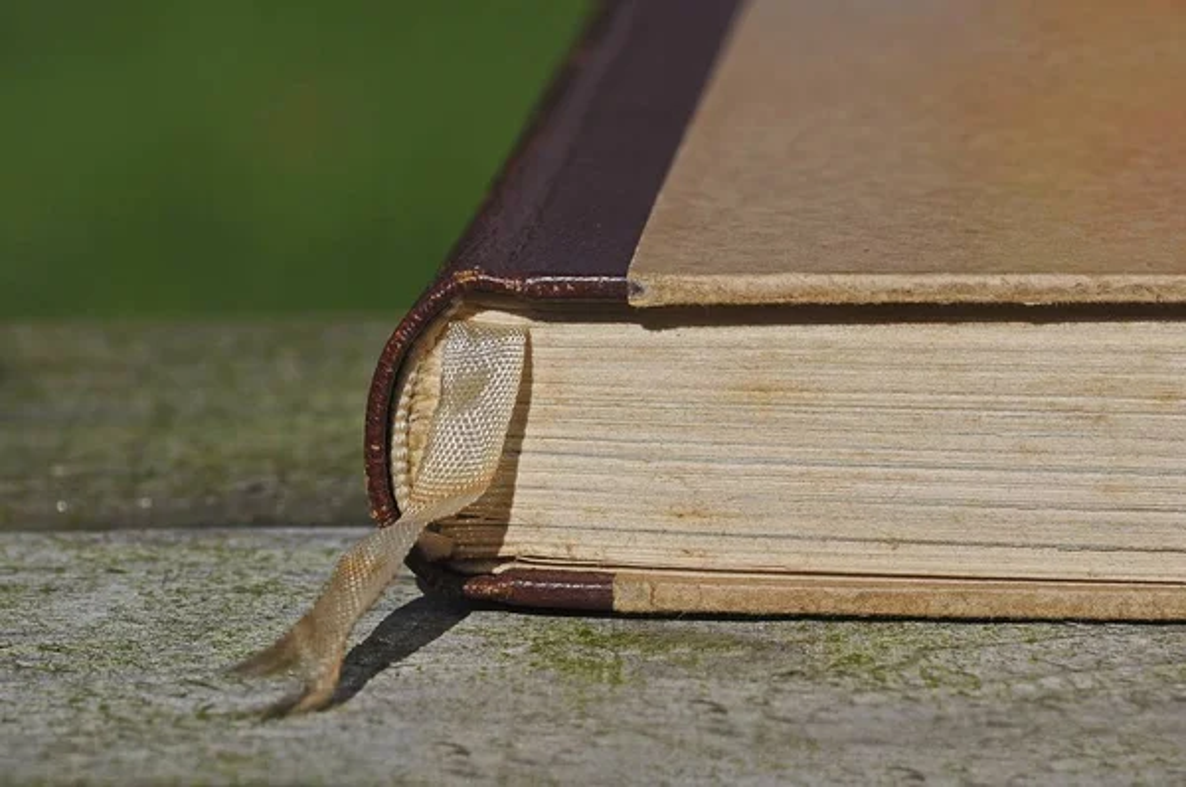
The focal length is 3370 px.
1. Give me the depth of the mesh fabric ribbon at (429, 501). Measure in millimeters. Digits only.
314
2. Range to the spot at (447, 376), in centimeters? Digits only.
31
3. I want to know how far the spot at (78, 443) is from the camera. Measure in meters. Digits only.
0.40
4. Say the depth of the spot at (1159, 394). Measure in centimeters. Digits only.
31
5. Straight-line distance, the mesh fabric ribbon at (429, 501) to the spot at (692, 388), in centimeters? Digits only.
3
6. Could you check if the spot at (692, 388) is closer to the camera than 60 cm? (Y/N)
Y
